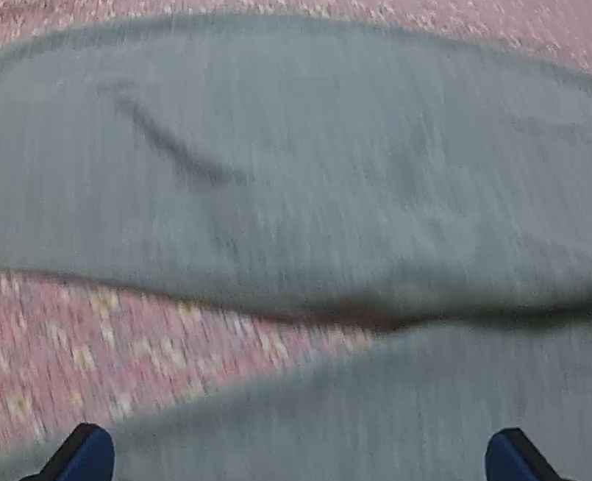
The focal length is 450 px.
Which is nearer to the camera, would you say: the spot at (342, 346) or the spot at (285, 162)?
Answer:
the spot at (342, 346)
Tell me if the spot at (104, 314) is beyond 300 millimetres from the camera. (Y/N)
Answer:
N
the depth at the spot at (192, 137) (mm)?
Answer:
approximately 202 millimetres
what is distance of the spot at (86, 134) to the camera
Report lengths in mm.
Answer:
approximately 200 millimetres
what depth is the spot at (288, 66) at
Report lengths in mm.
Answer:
approximately 232 millimetres
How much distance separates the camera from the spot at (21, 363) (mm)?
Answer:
approximately 145 millimetres
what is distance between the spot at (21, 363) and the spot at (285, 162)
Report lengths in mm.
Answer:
approximately 138 millimetres
